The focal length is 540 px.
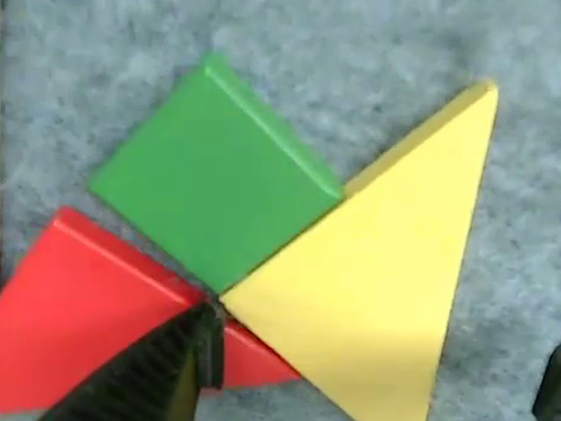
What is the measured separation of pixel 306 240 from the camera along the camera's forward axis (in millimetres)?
106

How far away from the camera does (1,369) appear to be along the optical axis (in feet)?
0.413

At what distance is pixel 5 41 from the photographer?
9.7 cm

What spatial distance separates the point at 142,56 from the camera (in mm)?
98

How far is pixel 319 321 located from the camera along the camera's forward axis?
115mm

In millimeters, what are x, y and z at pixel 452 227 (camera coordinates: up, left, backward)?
(-3, -32, -103)

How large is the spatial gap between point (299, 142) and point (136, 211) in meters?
0.034

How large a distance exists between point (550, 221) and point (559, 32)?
38 millimetres

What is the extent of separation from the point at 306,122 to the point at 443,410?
8.6cm

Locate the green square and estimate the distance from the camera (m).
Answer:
(213, 172), 0.097 m

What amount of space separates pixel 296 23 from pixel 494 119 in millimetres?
41

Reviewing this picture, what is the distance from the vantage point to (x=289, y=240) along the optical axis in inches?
4.16

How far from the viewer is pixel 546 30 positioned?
0.095m

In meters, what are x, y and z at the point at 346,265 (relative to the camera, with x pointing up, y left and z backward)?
(-0.011, -0.013, -0.108)

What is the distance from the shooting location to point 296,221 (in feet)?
0.338

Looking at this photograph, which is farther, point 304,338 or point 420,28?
point 304,338

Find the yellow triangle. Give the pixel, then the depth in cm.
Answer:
(386,286), 11.0 cm

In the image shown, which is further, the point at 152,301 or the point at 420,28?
the point at 152,301

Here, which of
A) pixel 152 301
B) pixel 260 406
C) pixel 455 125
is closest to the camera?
pixel 455 125
